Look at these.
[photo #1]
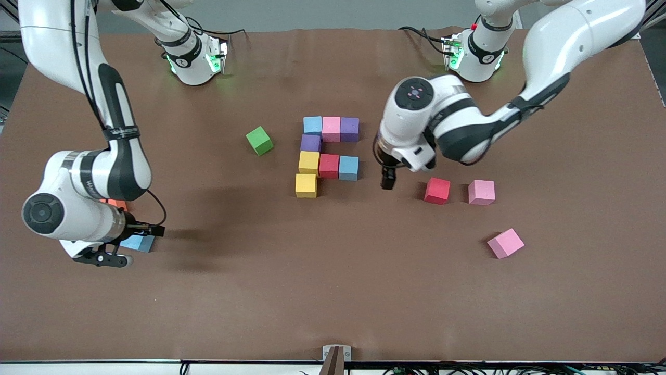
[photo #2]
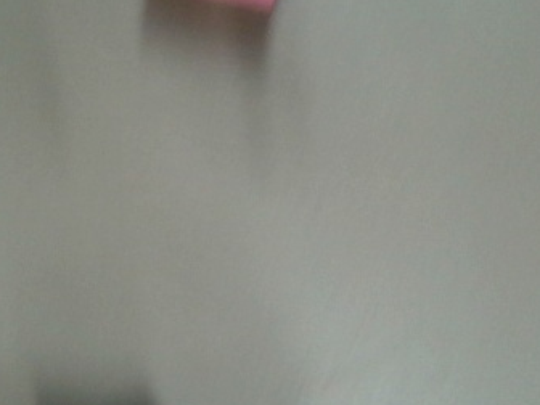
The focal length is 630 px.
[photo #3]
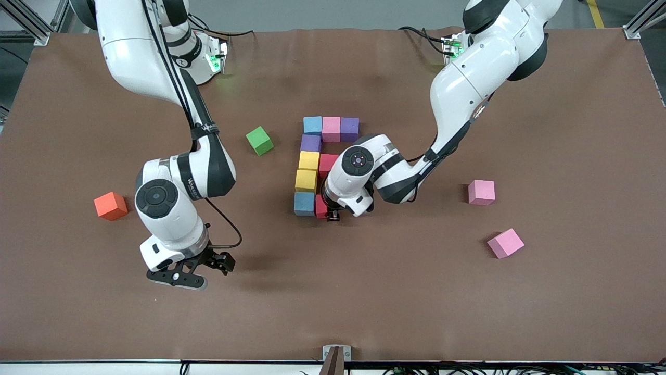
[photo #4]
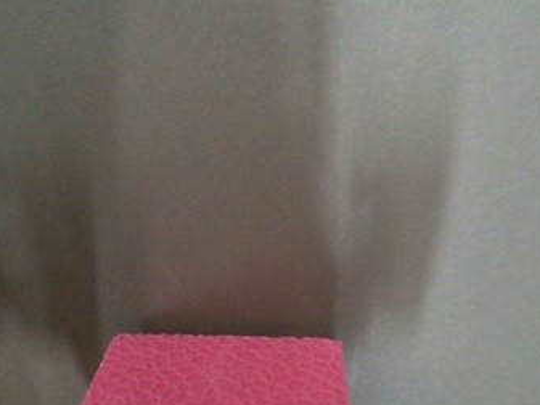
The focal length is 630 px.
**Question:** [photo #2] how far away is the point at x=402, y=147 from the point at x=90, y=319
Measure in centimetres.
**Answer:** 18.2

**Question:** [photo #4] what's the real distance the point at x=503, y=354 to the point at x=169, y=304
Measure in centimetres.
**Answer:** 9.2

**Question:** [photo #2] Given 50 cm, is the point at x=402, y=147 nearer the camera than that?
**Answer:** yes

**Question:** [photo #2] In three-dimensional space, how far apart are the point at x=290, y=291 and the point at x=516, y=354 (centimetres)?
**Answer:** 12.5

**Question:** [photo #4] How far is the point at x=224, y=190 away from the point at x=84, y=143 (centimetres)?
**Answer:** 3.6

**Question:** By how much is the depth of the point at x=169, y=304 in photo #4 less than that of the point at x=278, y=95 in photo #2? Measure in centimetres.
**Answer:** 14.5

